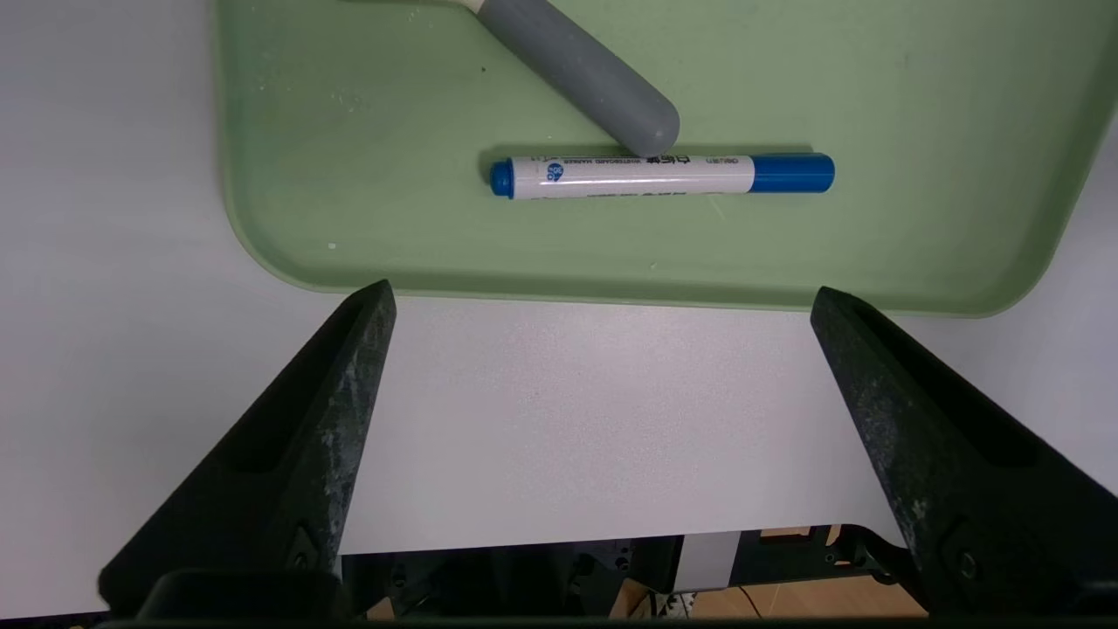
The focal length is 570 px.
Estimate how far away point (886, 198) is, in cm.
26.5
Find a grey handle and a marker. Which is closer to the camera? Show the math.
Grey handle: at (585, 79), depth ≈ 20.1 cm
Marker: at (645, 175), depth ≈ 22.1 cm
Compare the depths: 20.1 < 22.1
Closer to the camera: grey handle
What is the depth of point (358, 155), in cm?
21.1
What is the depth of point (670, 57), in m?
0.222
